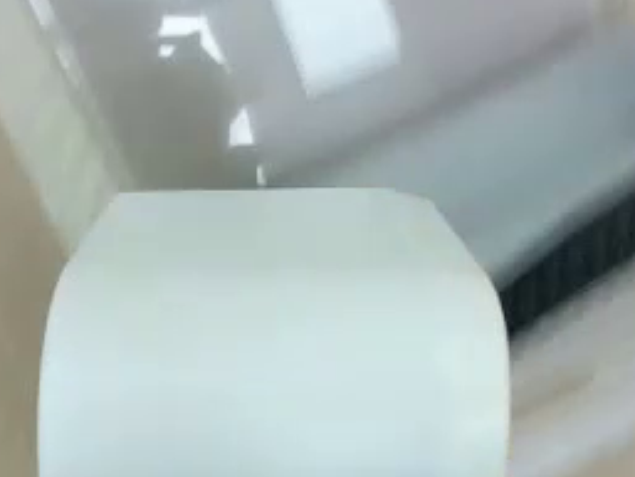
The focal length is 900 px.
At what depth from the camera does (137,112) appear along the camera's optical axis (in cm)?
29.6

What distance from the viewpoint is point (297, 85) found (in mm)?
301

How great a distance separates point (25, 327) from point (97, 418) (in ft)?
0.83

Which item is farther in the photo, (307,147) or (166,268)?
(307,147)

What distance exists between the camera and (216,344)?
0.08 metres

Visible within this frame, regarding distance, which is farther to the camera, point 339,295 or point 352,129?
point 352,129

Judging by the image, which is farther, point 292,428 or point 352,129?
point 352,129

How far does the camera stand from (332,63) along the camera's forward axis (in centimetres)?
30.1

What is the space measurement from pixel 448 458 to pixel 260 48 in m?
0.24

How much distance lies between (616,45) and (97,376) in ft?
0.87

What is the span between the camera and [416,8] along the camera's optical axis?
0.987 feet

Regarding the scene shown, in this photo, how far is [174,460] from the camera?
0.246ft

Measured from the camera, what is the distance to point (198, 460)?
0.07 meters

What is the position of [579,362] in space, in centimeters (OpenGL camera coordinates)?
(10.2, -4.5, -33.6)

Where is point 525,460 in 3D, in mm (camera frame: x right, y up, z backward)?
(84, -86, -343)

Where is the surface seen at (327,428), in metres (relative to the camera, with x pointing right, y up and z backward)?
(0.001, -0.016, -0.075)

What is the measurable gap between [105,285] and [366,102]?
0.763ft

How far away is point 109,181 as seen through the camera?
30.3 cm

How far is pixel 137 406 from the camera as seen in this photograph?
0.07 meters

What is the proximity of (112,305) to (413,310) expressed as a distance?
27mm

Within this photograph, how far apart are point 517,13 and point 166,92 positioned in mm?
124
